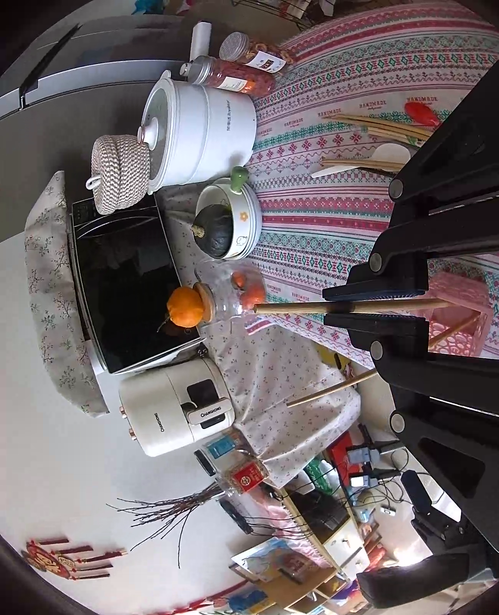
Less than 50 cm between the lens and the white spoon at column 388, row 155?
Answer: yes
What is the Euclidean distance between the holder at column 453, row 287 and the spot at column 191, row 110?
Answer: 40.8 cm
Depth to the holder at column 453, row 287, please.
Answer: 16.4 cm
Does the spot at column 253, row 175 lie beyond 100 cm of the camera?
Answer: no
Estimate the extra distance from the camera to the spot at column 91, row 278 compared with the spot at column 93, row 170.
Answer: 8.2 cm
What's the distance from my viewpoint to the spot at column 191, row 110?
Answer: 25.4 cm
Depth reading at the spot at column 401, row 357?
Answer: 6.4 cm
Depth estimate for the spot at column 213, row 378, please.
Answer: 59.3 cm
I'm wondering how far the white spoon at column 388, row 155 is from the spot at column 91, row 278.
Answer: 59.1 cm
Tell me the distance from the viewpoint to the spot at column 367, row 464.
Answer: 73.1 cm
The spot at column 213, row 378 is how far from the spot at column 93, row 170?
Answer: 59.0 cm
